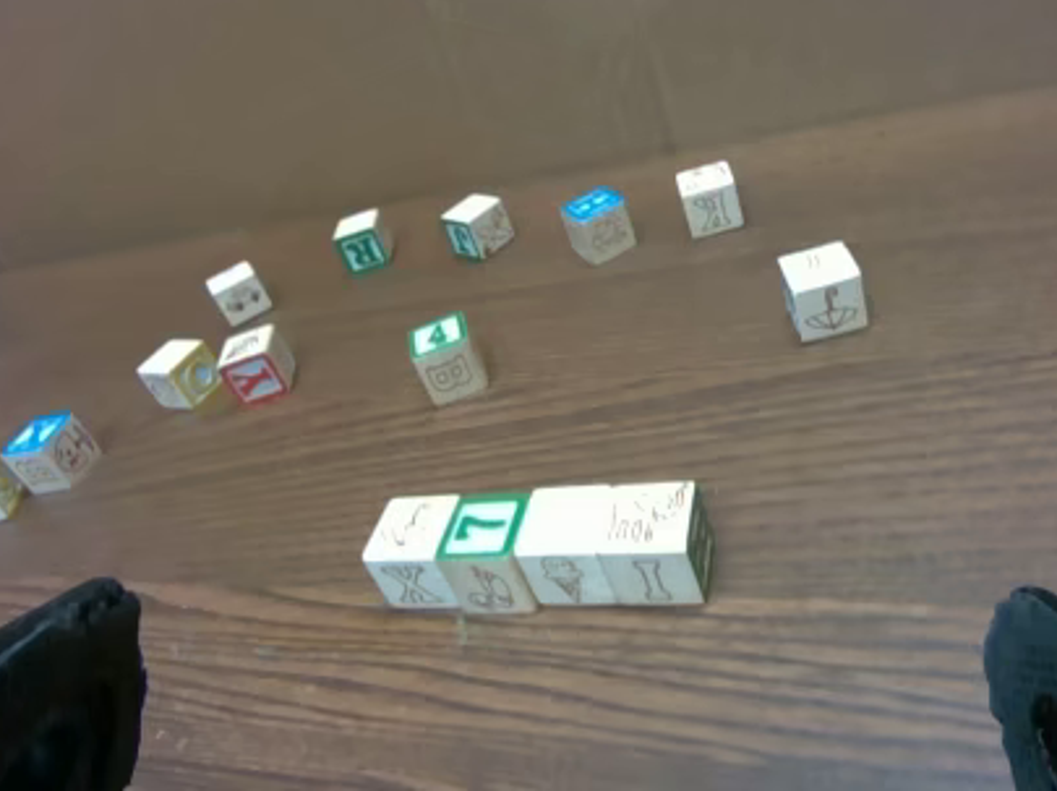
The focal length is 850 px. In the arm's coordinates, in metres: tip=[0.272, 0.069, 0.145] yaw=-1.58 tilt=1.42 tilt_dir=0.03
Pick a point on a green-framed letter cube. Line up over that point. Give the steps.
Green-framed letter cube: pixel (478, 567)
Spot straight below the gripper: below the image
Gap right in the image ~ -0.077 m
Gap up in the image ~ 0.132 m
Image right, in the arm's axes = (cos(yaw), sin(yaw)) = (cos(-1.58), sin(-1.58)) = (-0.009, -1.000)
Image up, in the arm's axes = (-sin(yaw), cos(yaw)) = (1.000, -0.009)
Move = gap right * image right + gap up * image up = -0.077 * (-0.009, -1.000) + 0.132 * (1.000, -0.009) = (0.133, 0.076) m
Target = tip + move = (0.272, 0.069) + (0.133, 0.076) = (0.405, 0.145) m
Length of the move = sqrt(0.133**2 + 0.076**2) = 0.153 m
Lined up before the move (within 0.02 m)? 0.153 >= 0.02, so no
